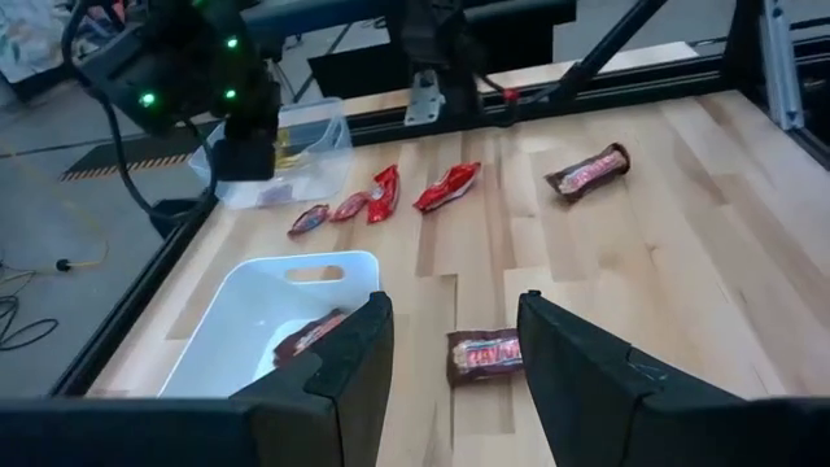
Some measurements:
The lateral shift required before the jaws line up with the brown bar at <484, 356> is 3.8 cm to the right.
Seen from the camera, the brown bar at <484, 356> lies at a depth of 31.4 cm.
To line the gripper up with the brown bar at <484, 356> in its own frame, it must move 13.5 cm down.
